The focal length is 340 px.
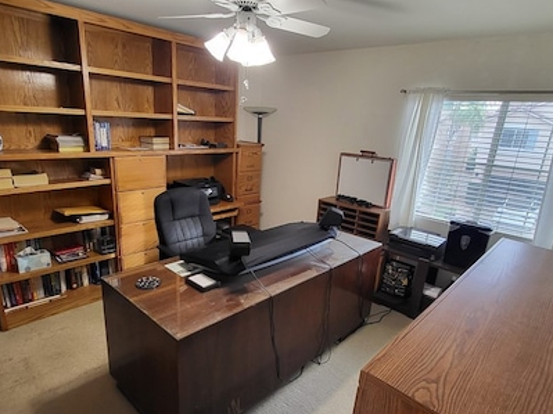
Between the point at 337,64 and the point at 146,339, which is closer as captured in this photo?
the point at 146,339

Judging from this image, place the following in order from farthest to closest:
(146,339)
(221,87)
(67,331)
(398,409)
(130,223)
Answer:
(221,87) > (130,223) > (67,331) > (146,339) > (398,409)

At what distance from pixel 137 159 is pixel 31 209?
92 cm

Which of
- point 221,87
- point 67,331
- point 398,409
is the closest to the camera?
point 398,409

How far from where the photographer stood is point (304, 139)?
3926mm

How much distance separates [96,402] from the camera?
1800 mm

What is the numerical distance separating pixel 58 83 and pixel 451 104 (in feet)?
10.5

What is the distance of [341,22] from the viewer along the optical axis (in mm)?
2539

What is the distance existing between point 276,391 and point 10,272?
6.79ft

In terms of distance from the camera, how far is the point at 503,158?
281 centimetres

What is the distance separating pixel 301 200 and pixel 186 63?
1.93m

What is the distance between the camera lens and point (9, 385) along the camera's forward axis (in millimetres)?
1857

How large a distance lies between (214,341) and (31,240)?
6.60 feet

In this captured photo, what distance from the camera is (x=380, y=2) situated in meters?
2.08

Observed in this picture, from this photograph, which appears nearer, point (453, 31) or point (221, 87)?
point (453, 31)

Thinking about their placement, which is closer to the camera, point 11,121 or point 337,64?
point 11,121

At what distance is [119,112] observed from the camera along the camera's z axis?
2723 millimetres

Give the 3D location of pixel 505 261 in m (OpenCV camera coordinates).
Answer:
(0.94, 0.23, 1.45)

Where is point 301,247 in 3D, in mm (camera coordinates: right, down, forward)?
(143, 251, 2084)

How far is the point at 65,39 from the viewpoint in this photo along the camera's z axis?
2567 millimetres

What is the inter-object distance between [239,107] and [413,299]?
8.40ft

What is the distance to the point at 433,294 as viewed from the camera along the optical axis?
2.92 meters

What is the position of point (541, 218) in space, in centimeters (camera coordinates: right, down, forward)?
(197, 9, 267)
